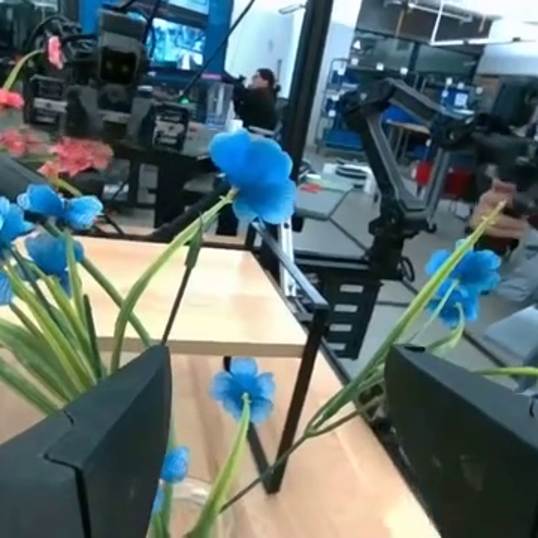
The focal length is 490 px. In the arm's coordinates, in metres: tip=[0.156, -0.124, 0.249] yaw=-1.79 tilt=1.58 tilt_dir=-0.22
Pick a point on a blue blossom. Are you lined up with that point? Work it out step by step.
Blue blossom: pixel (253, 163)
Spot straight below the gripper: below the picture
Offset right in the picture ~ -0.009 m
Offset up in the picture ~ 0.078 m
Picture right, in the arm's axes = (cos(yaw), sin(yaw)) = (cos(-1.79), sin(-1.79)) = (-0.217, -0.976)
Picture up, in the arm's axes = (-sin(yaw), cos(yaw)) = (0.976, -0.217)
Move = offset right * picture right + offset up * picture up = -0.009 * (-0.217, -0.976) + 0.078 * (0.976, -0.217) = (0.078, -0.008) m
New position = tip + move = (0.156, -0.124) + (0.078, -0.008) = (0.234, -0.132) m
Length of the move = sqrt(0.078**2 + (-0.008)**2) = 0.078 m
Lined up (within 0.02 m)? 0.078 >= 0.02, so no
